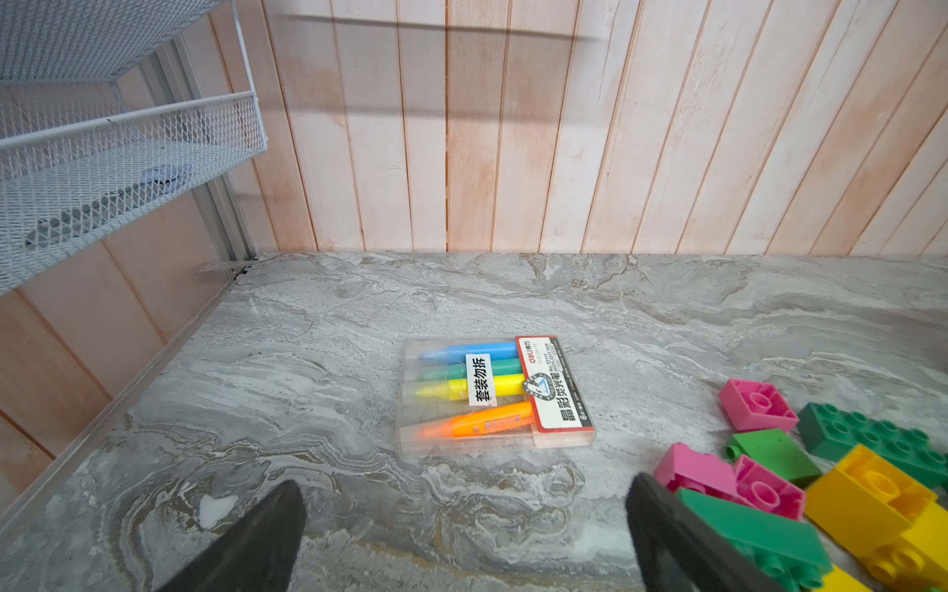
Q1. Counting pixel rows from the top of the image, which of the pink brick at (755, 405) or the small green plastic brick at (778, 541) has the lower row index?
A1. the pink brick

Q2. Compared with the pink brick at (755, 405), does the small green plastic brick at (778, 541) have more room between it and the photo's bottom edge?
A2. no

